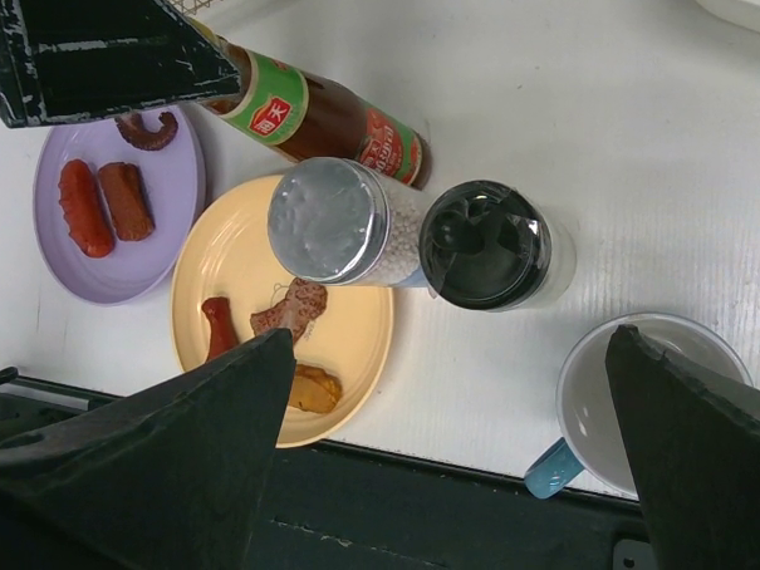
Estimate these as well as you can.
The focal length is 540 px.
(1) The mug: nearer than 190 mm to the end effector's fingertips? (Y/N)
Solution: Y
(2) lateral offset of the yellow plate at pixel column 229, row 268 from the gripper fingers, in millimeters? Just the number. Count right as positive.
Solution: -182
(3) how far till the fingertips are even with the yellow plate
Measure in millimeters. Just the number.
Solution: 202
